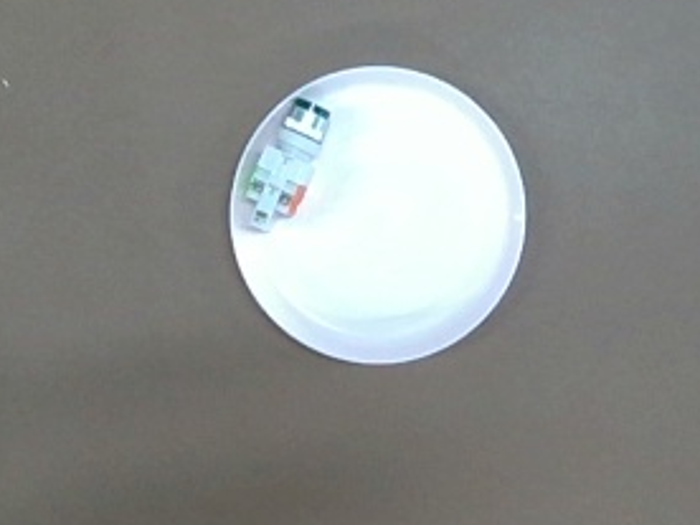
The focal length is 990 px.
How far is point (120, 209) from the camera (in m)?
0.631
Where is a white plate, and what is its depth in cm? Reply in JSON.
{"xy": [396, 257], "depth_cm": 62.7}
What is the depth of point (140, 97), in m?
0.622
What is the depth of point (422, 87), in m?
0.606
